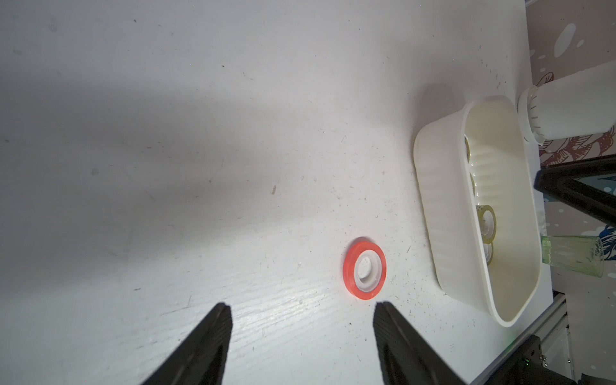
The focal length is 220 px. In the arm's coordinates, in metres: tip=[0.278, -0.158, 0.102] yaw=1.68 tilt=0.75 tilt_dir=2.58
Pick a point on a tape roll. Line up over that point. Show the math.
Tape roll: pixel (486, 214)
Spot straight below the gripper: (249, 265)
Error right in the picture: about 0.318 m
Error up in the picture: about 0.034 m
Picture right, in the arm's axes = (cos(yaw), sin(yaw)) = (cos(1.68), sin(1.68)) = (-0.109, 0.994)
Picture up, in the arm's axes = (-sin(yaw), cos(yaw)) = (-0.994, -0.109)
Move = error right * picture right + error up * picture up = 0.318 * (-0.109, 0.994) + 0.034 * (-0.994, -0.109) = (-0.068, 0.312) m
Goal = tip + move = (0.278, -0.158) + (-0.068, 0.312) = (0.210, 0.154) m
Length of the move = sqrt((-0.068)^2 + 0.312^2) = 0.319 m
Lined up before the move (within 0.02 m)? 0.319 >= 0.02, so no
